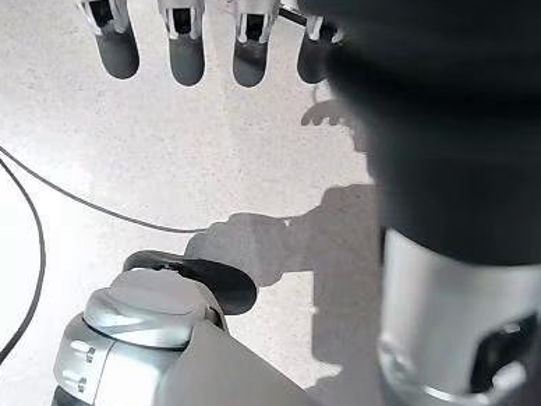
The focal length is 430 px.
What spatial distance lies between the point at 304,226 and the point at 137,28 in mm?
378

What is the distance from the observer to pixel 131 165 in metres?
0.578

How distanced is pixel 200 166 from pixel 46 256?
0.785 ft

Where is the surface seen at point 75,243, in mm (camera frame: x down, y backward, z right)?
(54, -544, -260)

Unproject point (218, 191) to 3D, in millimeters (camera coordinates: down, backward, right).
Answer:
(-17, -610, -76)

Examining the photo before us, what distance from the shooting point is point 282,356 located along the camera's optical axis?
62.6 cm

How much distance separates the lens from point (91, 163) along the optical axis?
56.1cm

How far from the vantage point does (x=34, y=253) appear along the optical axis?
1.703 ft

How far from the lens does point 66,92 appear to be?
559 mm

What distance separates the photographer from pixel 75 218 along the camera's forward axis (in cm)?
54.7

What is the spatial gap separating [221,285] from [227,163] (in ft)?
0.569

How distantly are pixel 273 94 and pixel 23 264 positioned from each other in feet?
1.376

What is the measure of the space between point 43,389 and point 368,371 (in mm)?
442

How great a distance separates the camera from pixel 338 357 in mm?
641

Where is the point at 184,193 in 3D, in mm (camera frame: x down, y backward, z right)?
(-15, -596, -123)

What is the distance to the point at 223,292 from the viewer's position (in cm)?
58.6

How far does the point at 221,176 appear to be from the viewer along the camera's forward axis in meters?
0.613

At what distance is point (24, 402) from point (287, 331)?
0.356 metres
